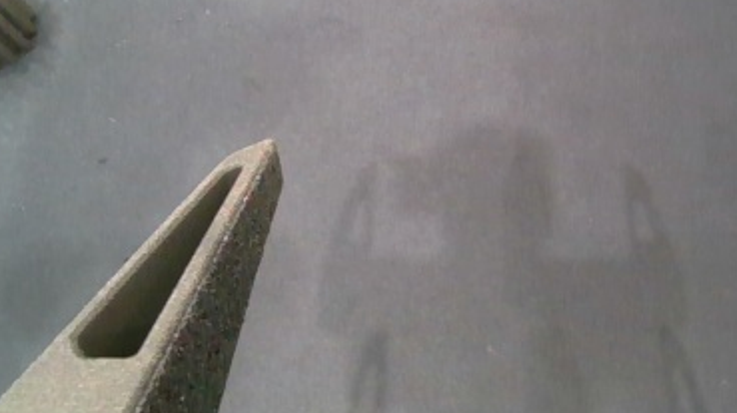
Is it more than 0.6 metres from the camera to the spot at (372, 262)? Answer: No
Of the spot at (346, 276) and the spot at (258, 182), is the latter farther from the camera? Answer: No
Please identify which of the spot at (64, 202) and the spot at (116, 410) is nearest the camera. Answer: The spot at (116, 410)
